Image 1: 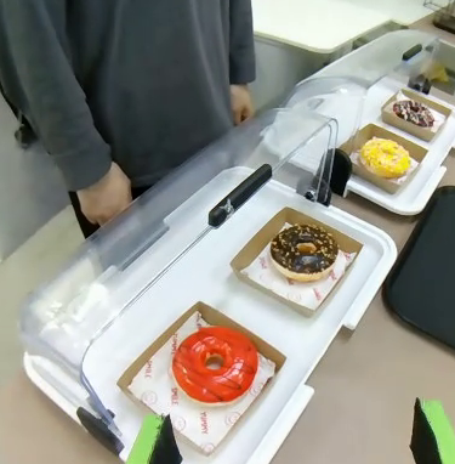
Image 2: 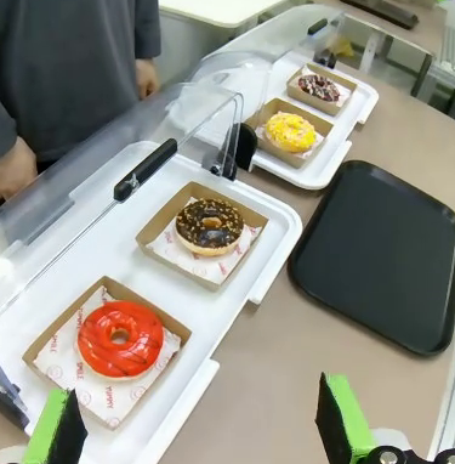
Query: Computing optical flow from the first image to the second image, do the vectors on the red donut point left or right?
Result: left
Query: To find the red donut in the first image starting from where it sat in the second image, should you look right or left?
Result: right
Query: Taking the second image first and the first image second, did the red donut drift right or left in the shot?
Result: right
